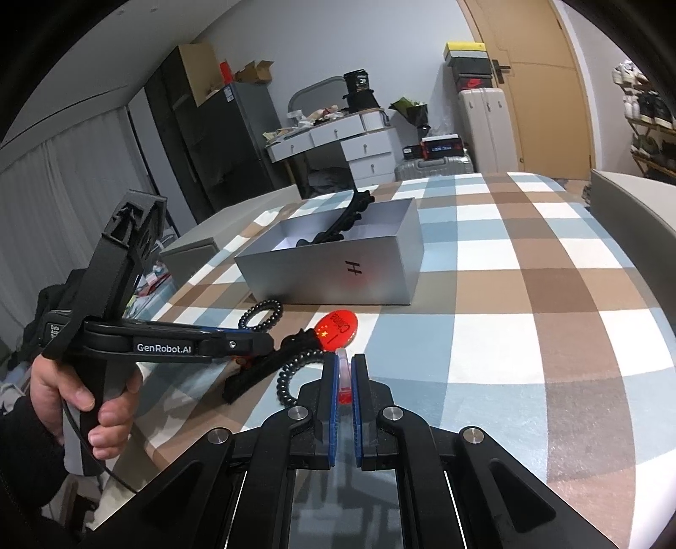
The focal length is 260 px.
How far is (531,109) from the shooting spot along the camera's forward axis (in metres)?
1.240

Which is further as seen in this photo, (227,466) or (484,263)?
(484,263)

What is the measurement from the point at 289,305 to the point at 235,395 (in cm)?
11.8

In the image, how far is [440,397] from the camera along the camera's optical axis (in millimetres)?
139

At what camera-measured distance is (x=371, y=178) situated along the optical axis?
1708 mm

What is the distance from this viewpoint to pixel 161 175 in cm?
230.1

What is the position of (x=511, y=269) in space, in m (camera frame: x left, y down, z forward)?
(-0.156, -0.023, 0.209)

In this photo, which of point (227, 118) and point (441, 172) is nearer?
point (441, 172)

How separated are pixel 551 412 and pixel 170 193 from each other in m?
3.456

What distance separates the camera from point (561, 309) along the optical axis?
0.150 meters

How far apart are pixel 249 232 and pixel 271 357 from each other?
47.9cm

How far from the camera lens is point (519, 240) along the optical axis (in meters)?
0.240

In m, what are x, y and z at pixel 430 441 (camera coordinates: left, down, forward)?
(-0.024, 0.042, 0.063)

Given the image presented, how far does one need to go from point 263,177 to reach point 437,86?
160.8 centimetres

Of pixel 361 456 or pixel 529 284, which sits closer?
pixel 361 456

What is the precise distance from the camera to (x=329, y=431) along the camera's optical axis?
0.232 feet

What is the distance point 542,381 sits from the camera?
11.7cm

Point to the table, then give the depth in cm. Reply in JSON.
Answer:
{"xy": [528, 295], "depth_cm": 17.6}
